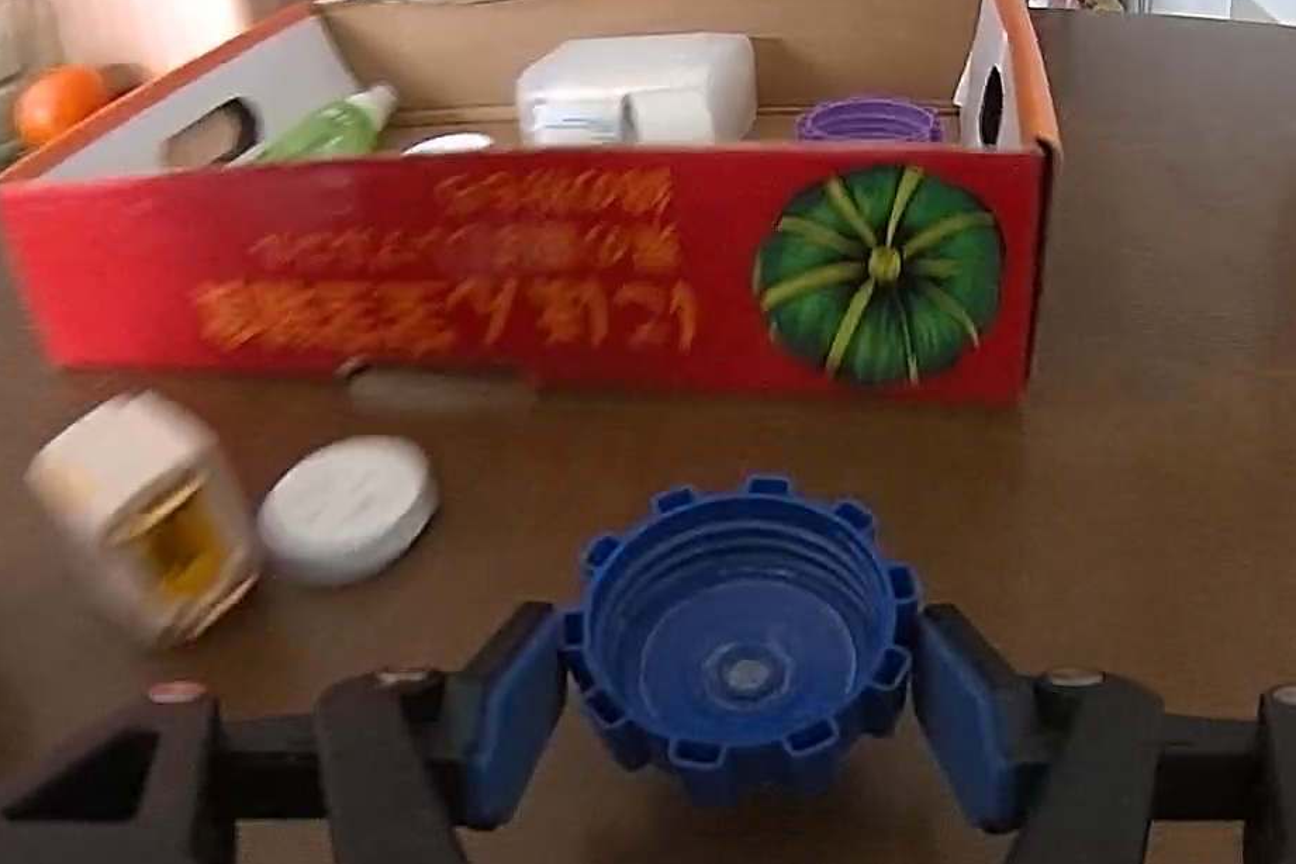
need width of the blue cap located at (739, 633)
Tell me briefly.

The blue cap located at (739, 633) measures 4 centimeters across.

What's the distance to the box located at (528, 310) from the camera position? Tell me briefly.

The depth of the box located at (528, 310) is 26 centimeters.

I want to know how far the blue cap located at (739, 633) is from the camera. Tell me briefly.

The camera is separated from the blue cap located at (739, 633) by 14 centimeters.

